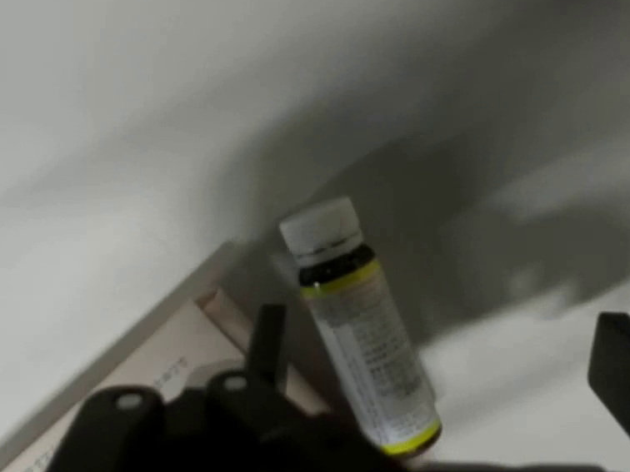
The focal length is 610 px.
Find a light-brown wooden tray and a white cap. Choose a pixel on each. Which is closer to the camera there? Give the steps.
Light-brown wooden tray: at (40, 441), depth ≈ 20.0 cm
White cap: at (322, 230), depth ≈ 16.5 cm
Depths: 16.5 < 20.0
Closer to the camera: white cap
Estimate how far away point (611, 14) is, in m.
0.18
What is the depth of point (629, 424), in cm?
14.1
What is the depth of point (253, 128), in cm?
18.3
